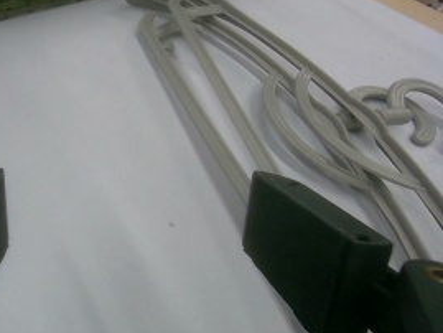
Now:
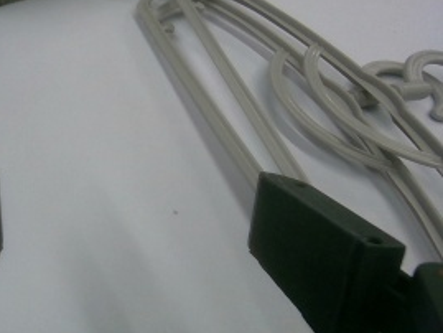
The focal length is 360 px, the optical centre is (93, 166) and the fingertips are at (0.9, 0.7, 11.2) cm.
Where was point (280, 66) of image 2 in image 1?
[273, 88]
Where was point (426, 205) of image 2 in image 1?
[405, 224]
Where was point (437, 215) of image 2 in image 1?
[414, 235]
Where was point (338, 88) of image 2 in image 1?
[327, 110]
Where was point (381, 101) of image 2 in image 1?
[365, 124]
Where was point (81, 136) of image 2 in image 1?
[82, 146]
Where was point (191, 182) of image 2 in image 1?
[187, 195]
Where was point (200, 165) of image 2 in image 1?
[195, 180]
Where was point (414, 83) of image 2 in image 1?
[396, 108]
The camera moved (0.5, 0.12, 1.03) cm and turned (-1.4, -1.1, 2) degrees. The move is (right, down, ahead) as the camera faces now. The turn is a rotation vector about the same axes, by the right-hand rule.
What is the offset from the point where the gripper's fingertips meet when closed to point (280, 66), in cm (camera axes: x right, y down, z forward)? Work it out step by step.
Same point in image 1: (273, 88)
Lens distortion: small
With the camera's turn undone = (273, 88) rotated by (1.4, 1.1, -2) degrees = (280, 71)
Disparity in y = 71 − 66 = 5 px, too small to triangulate
Depth ≈ 27.0 cm
Right of the camera ≈ 14.2 cm
Down from the camera ≈ -7.5 cm
Offset = (right, down, depth) − fingertips = (14.2, -7.5, 27.0) − (0.9, 0.7, 11.2) = (13.3, -8.2, 15.8) cm
Between the fingers? no
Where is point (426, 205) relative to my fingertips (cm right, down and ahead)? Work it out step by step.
Same point in image 1: (405, 224)
Lens distortion: small
With the camera's turn undone = (405, 224) rotated by (1.4, 1.1, -2) degrees = (418, 205)
Disparity in x = 418 − 426 = -8 px, too small to triangulate
Depth ≈ 20.0 cm
Right of the camera ≈ 18.7 cm
Down from the camera ≈ 2.2 cm
Offset = (right, down, depth) − fingertips = (18.7, 2.2, 20.0) − (0.9, 0.7, 11.2) = (17.8, 1.5, 8.8) cm
Between the fingers? no
